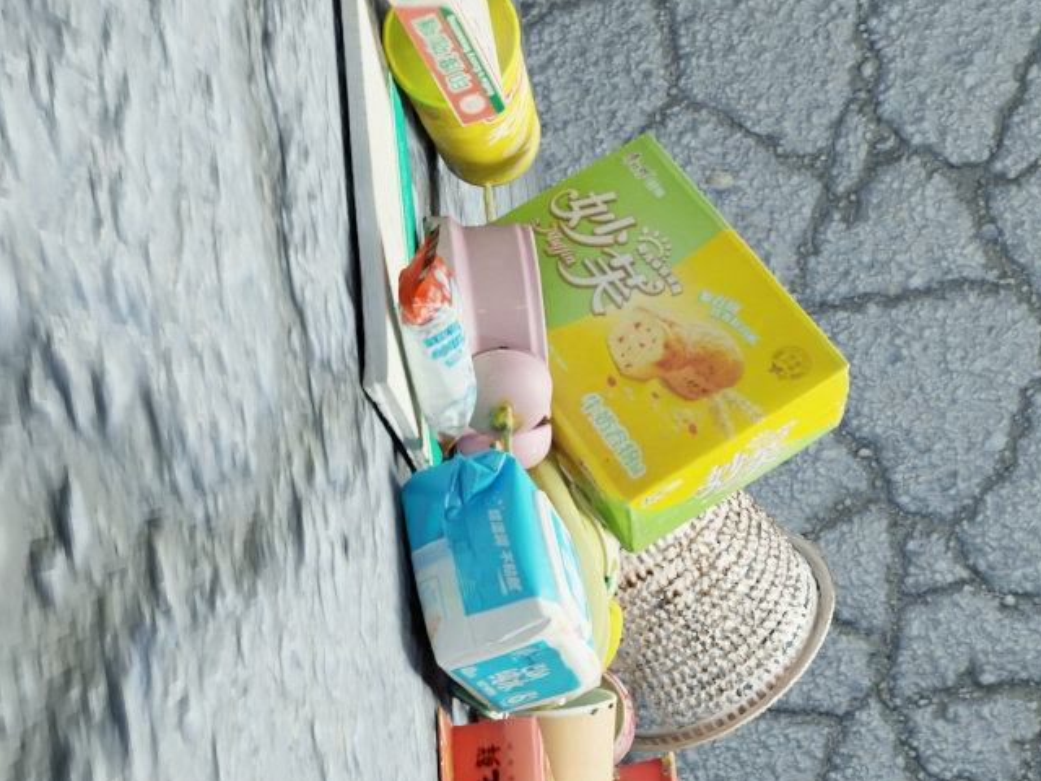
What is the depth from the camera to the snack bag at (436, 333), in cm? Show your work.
Edges: (416, 249), (460, 436)
Physical size parallel to the image plane ~ 8.1 cm
Size in the image = sqrt((460 - 416)**2 + (436 - 249)**2) = 192 px
Focal length ~ 1490 px
Distance = focal length * physical size / size in the image = 1490 * 8.1 / 192 = 62.9 cm
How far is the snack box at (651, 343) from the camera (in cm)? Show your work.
Edges: (558, 184), (749, 484)
Physical size parallel to the image plane ~ 21.1 cm
Size in the image = sqrt((749 - 558)**2 + (484 - 184)**2) = 356 px
Distance = focal length * physical size / size in the image = 1490 * 21.1 / 356 = 88.3 cm
